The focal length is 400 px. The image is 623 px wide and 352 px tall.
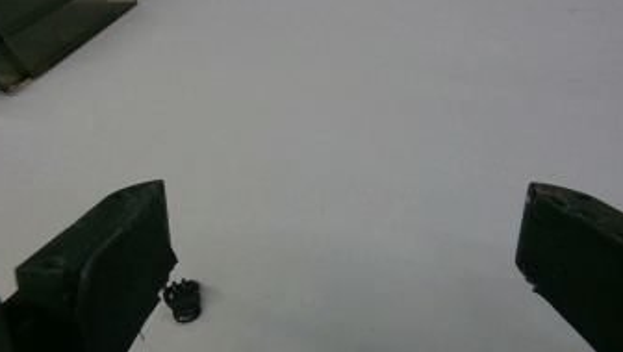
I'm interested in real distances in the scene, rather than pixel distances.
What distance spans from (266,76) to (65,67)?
183mm

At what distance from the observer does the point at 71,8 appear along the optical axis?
0.328 meters

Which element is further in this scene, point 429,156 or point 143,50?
point 143,50

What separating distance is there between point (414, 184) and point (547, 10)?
165mm

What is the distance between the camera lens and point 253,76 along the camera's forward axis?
0.852 ft

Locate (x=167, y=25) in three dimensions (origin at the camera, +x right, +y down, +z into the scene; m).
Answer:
(-0.123, -0.129, 0.341)

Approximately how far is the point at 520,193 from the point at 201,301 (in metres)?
0.135

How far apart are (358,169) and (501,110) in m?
0.078

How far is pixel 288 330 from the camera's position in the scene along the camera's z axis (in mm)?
143

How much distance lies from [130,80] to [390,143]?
19.8cm

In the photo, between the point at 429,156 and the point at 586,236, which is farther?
the point at 429,156

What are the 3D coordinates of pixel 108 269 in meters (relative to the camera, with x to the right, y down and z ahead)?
(-0.034, 0.016, 0.067)

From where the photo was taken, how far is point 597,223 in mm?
73

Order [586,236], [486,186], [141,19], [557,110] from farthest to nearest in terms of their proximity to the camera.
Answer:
[141,19], [557,110], [486,186], [586,236]

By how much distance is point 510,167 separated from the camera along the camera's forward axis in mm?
174

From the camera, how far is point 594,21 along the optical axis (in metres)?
0.233

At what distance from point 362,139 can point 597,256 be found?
0.446 ft

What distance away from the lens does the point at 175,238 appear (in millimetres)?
180

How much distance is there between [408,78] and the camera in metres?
0.229

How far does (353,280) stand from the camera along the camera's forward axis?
0.151m

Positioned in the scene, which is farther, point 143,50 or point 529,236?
point 143,50

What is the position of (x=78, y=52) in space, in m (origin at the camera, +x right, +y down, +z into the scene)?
(-0.197, -0.105, 0.337)

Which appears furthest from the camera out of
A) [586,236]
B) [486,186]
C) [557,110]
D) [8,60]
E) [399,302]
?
[8,60]
